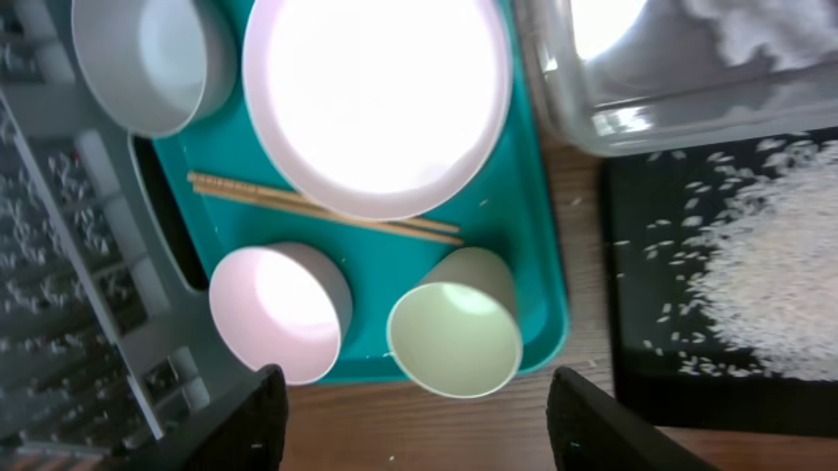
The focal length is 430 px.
| the teal tray seen at (502, 213) sideways distance from gripper (meters; positive means right) | 0.058 |
